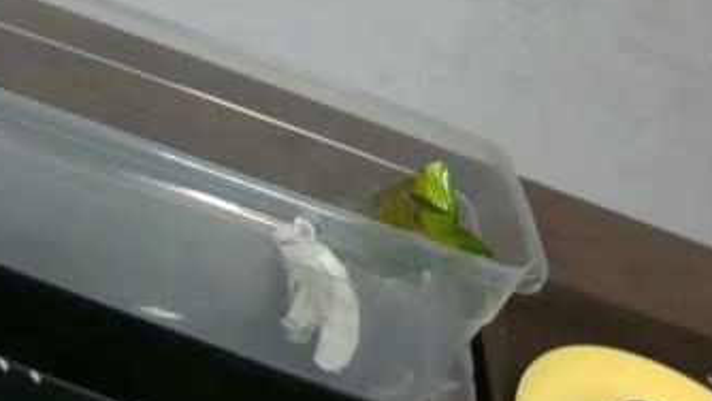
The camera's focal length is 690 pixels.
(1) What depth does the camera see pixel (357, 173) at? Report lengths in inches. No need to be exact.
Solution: Depth: 16 inches.
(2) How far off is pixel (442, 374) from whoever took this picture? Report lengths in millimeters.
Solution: Pixel (442, 374) sits about 326 millimeters away.
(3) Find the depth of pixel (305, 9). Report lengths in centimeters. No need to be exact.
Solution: Approximately 57 centimeters.
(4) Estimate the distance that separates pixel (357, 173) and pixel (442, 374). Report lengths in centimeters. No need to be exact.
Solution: About 12 centimeters apart.
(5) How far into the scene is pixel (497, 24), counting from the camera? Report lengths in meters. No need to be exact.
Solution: Roughly 0.57 meters.
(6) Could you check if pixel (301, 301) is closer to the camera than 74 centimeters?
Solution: yes
